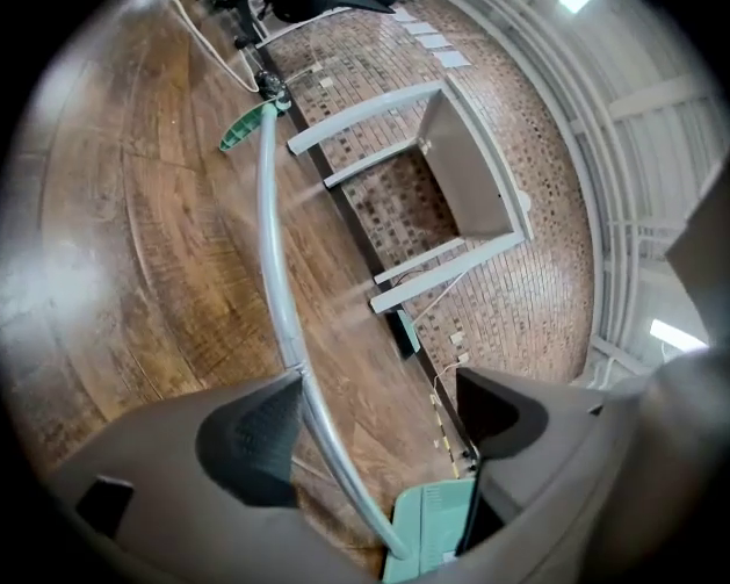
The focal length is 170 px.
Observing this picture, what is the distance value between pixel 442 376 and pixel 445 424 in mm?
478

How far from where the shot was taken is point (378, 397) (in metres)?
0.332

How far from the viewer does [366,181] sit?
103.2 cm

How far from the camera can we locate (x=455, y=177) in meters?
0.776

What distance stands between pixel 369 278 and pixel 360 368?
0.722 m

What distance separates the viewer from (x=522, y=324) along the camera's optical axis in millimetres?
1282

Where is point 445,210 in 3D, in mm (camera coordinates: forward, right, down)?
(1059, 542, -554)

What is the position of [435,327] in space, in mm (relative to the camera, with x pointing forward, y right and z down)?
(1319, 563, 289)

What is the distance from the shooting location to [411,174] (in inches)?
39.47

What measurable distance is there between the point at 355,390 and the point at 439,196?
122.6cm

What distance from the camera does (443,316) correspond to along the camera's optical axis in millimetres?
1289

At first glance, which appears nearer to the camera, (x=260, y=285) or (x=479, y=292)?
(x=260, y=285)

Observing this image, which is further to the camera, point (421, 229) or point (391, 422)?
point (421, 229)

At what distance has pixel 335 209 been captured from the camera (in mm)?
1002

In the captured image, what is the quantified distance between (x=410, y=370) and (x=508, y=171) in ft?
3.228

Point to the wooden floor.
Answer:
(132, 261)

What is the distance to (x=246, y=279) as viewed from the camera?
0.163 metres

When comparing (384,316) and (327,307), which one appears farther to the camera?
(384,316)

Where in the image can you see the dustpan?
(434, 530)
